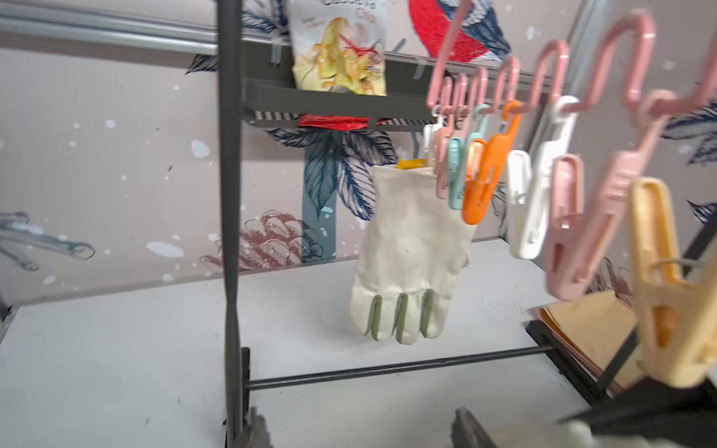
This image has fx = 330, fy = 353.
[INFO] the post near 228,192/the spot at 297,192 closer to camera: post near 228,192
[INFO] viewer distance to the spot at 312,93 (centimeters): 48.0
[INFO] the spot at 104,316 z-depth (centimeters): 56.1
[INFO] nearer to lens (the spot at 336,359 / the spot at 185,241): spot at 336,359
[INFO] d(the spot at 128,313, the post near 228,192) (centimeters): 48.1
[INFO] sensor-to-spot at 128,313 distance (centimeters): 57.7
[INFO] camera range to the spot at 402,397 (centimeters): 51.1
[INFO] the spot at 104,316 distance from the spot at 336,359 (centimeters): 40.0
